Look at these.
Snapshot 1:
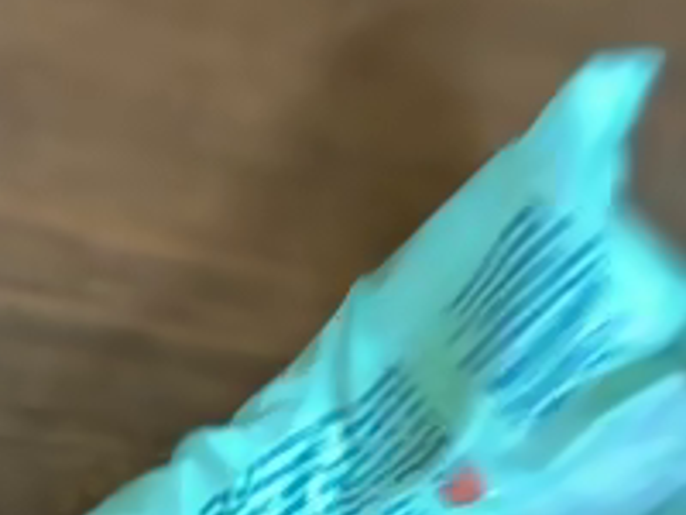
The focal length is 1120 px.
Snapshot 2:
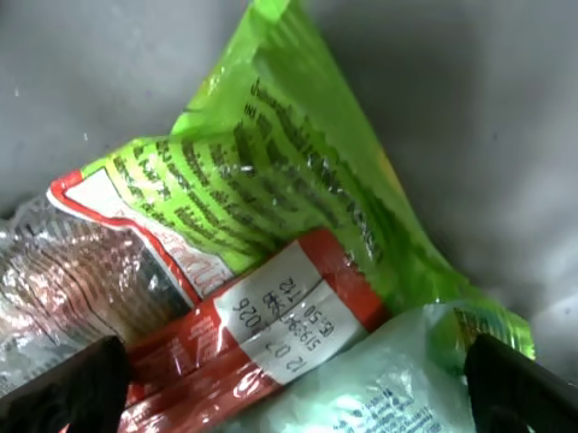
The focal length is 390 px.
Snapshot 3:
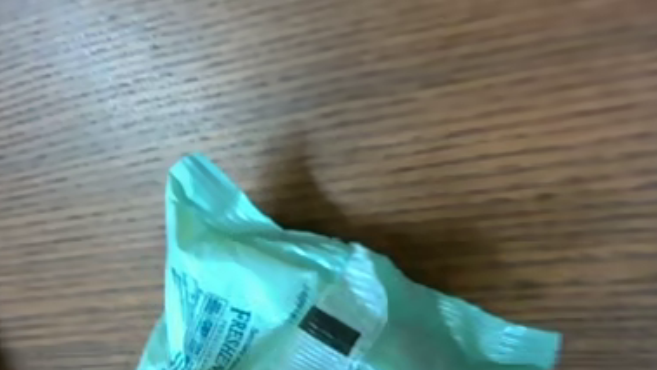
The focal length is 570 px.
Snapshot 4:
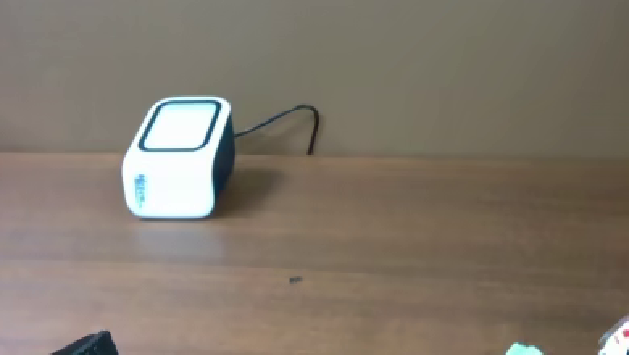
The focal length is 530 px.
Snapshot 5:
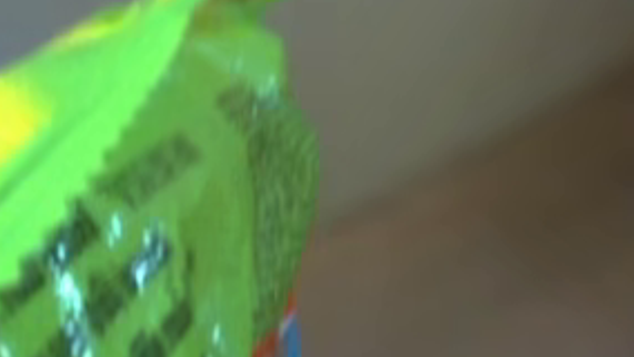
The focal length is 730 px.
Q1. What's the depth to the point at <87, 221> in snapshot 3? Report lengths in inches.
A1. 5.9

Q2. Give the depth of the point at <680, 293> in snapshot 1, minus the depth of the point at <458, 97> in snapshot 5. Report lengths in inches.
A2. -16.9

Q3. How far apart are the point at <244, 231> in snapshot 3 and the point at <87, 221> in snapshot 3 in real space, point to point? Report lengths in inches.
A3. 2.3

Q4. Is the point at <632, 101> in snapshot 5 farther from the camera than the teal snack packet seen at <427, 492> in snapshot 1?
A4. Yes.

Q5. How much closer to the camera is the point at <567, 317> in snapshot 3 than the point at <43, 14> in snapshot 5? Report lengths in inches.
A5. 6.4

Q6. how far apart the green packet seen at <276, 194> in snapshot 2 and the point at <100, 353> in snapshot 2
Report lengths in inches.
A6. 2.0

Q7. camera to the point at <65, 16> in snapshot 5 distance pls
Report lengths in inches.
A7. 11.5

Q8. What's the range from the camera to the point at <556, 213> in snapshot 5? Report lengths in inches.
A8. 22.6

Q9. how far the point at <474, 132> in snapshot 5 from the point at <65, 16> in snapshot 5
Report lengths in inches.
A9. 15.7

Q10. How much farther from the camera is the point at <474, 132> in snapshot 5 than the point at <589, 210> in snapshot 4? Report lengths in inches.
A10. 5.1

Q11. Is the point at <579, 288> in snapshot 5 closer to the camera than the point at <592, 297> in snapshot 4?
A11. No.

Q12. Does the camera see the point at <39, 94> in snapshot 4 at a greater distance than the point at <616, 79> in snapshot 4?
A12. Yes.

